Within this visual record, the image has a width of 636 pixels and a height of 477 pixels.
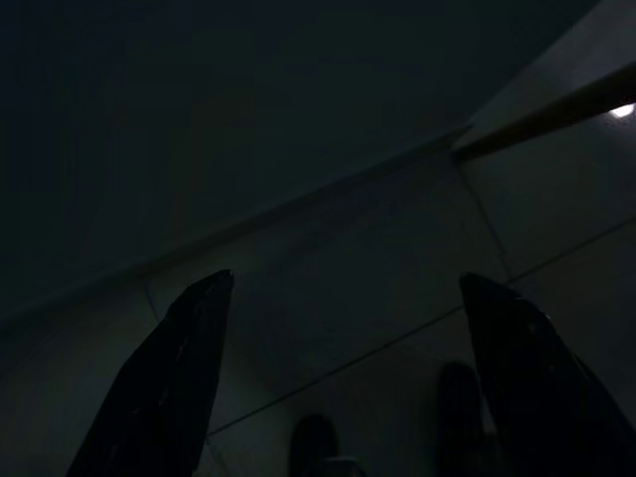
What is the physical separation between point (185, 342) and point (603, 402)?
7.4cm

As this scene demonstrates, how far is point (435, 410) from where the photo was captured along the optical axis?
650 mm

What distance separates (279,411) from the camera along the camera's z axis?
0.63 meters

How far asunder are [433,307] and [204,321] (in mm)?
638

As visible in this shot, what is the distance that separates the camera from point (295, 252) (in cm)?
67.4

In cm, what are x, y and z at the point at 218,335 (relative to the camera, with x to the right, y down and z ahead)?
(-2.4, 2.3, 9.7)

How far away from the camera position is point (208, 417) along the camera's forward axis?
0.09 meters

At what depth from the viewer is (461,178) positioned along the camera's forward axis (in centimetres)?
71.6

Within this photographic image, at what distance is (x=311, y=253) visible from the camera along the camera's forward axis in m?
0.67

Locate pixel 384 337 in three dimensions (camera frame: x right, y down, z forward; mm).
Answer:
(110, 161, 660)

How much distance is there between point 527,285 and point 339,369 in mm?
367

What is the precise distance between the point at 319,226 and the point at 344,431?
336mm

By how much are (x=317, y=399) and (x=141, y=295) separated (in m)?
0.33

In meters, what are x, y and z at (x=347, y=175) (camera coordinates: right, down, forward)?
(0.045, -0.099, 0.606)

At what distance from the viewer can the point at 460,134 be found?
683 mm

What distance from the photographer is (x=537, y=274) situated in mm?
711

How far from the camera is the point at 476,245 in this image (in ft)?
2.30
